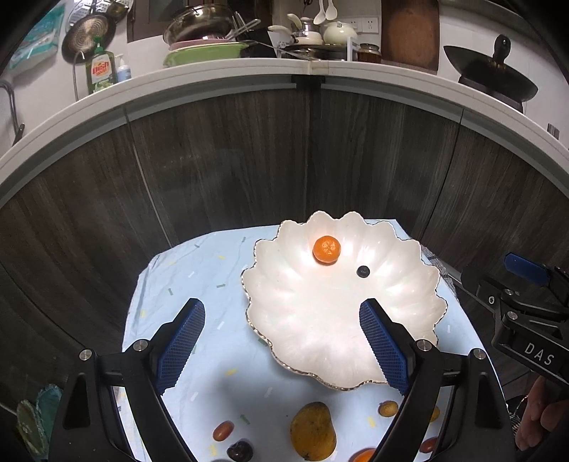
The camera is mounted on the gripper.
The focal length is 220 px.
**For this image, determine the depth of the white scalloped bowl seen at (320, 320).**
29.4 cm.

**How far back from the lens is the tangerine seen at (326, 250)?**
Its depth is about 34.8 cm.

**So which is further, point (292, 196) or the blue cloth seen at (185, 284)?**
Point (292, 196) is further away.

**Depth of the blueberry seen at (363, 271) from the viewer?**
About 34.2 cm.

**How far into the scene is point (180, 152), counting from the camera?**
36.9 cm or so.

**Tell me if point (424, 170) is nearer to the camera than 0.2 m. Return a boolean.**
false

